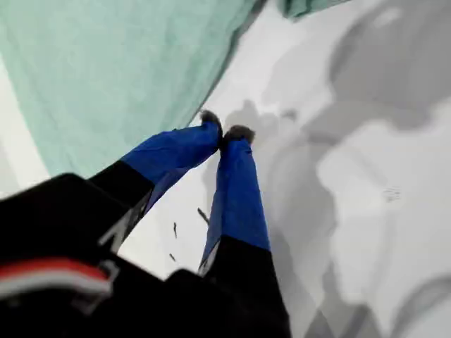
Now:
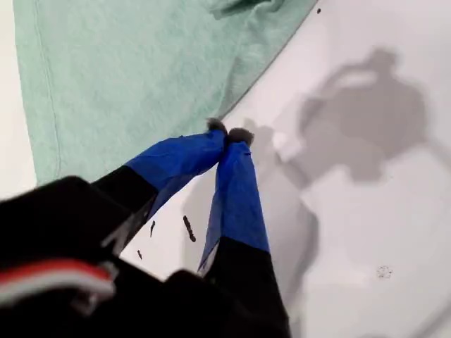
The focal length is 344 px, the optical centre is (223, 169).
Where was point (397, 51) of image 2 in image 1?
out of view
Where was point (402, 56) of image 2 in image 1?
out of view
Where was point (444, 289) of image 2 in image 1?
out of view
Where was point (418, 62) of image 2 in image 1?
out of view
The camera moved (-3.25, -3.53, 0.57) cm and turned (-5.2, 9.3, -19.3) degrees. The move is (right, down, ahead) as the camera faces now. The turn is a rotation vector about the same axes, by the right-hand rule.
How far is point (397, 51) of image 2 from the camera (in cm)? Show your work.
Match in image 1: out of view, so can't triangulate
Depth by eye ≈ 18.1 cm
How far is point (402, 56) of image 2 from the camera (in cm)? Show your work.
Match in image 1: out of view, so can't triangulate
Depth by eye ≈ 18.0 cm
